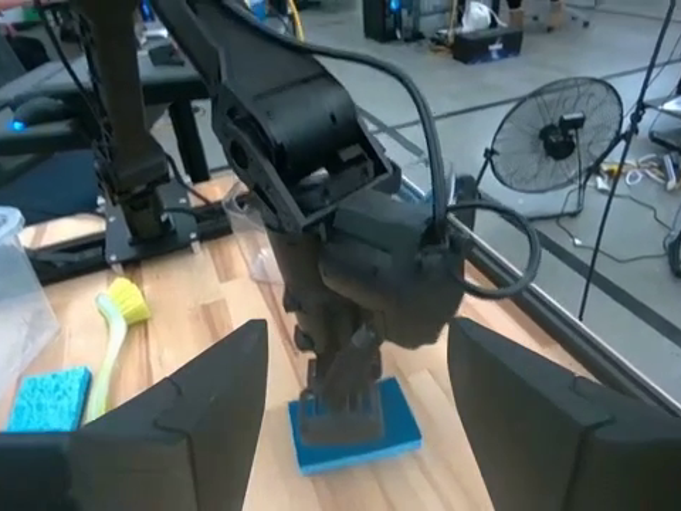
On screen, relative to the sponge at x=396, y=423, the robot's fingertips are higher.
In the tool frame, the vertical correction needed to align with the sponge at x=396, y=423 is 8 in down.
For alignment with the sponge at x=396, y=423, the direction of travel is right.
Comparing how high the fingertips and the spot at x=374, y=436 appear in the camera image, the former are higher.
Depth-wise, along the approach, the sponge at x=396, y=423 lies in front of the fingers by 8 in.
